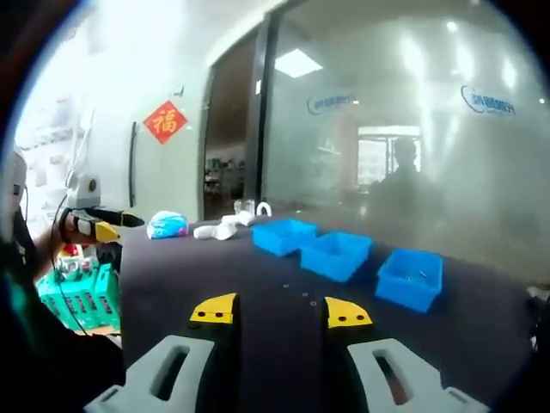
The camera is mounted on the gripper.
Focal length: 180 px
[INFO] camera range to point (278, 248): 434 mm.
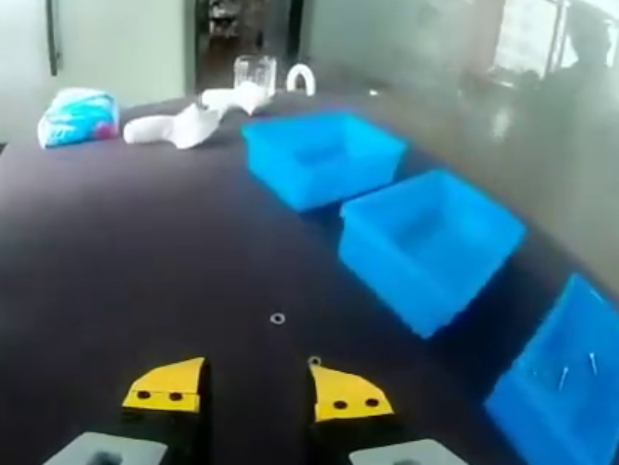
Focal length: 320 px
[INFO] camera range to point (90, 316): 183 mm.
